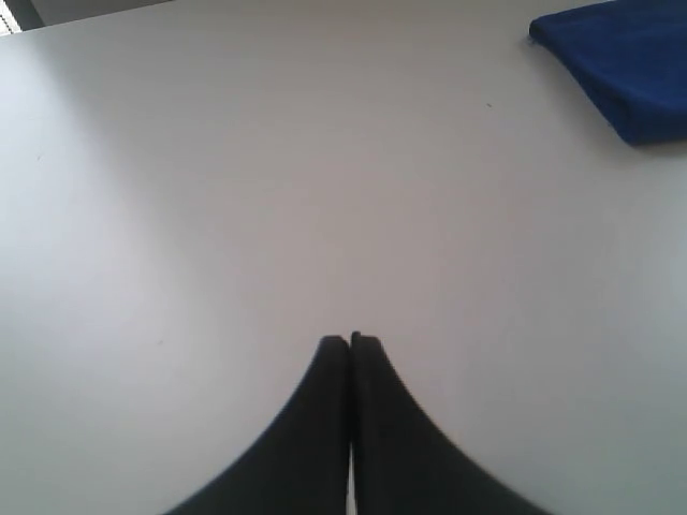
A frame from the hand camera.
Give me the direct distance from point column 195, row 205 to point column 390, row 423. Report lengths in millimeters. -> 319 millimeters
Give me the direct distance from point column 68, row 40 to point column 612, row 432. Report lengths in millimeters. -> 708 millimeters
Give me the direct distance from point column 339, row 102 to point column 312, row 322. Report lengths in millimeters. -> 231 millimeters
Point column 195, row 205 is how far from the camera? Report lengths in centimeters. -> 37.6 centimeters
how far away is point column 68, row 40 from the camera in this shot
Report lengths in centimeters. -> 66.2 centimeters
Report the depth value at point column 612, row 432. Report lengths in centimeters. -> 21.8 centimeters
